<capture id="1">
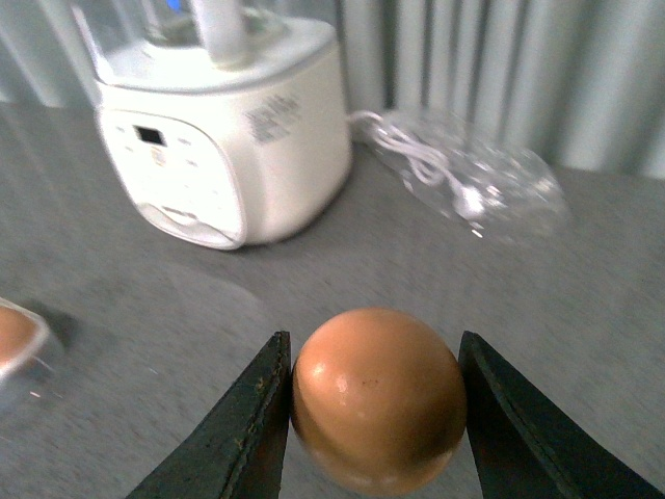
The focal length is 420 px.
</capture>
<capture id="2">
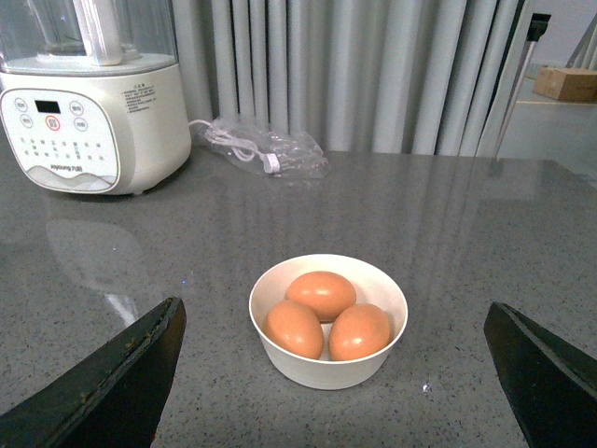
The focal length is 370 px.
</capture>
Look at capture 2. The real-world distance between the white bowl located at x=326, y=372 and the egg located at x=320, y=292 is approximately 0.06 metres.
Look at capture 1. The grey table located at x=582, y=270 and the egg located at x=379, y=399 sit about 0.36 metres from each other.
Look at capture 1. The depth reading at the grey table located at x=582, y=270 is 0.37 metres.
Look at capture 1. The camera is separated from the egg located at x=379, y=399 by 0.08 metres.
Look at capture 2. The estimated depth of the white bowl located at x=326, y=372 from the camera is 0.25 metres.
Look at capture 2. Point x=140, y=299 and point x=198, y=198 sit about 0.22 metres from each other.
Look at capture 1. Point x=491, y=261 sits 0.39 metres from the camera.
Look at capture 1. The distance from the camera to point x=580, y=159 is 0.49 metres.
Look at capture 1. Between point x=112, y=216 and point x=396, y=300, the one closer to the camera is point x=396, y=300.
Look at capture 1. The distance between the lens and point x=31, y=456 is 0.29 metres.
